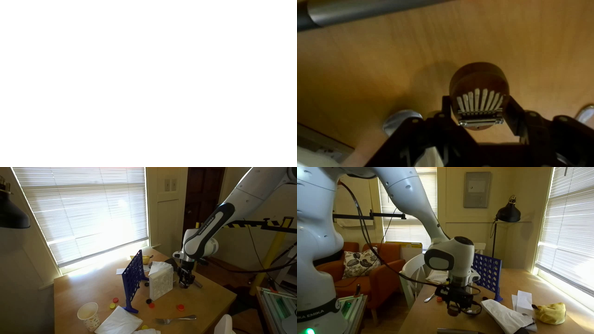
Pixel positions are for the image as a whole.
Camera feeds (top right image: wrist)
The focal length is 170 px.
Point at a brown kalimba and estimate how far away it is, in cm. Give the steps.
Position in the image: (480, 79)
Edges: (450, 100), (509, 91)
Size in pixels = √((509 − 450)² + (100 − 91)²) = 60 px
Physical size ≈ 4.8 cm
Depth = focal length × physical size ÷ size in pixels = 170 × 4.8 ÷ 60 = 13.6 cm
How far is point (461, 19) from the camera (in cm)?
15.3
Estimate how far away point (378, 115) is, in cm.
19.4
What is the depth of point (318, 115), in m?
0.183
